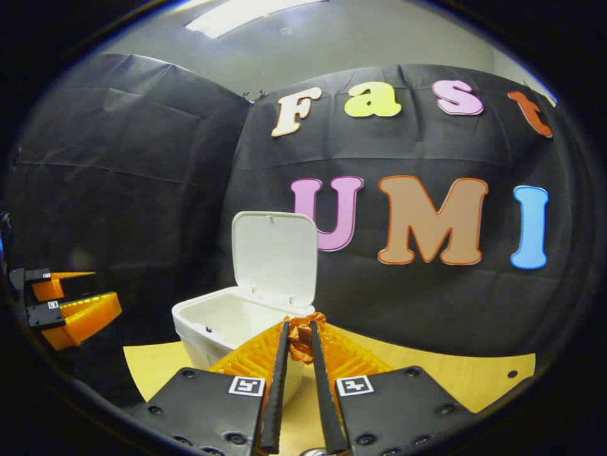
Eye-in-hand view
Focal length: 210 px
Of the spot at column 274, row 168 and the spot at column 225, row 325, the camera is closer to the spot at column 225, row 325.
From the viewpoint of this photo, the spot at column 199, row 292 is 1.092 m away.
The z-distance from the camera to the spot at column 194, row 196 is 1.041 m.
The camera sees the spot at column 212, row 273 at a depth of 1.181 m.
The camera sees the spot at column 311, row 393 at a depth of 0.328 m.
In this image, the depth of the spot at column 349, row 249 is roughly 0.740 m.
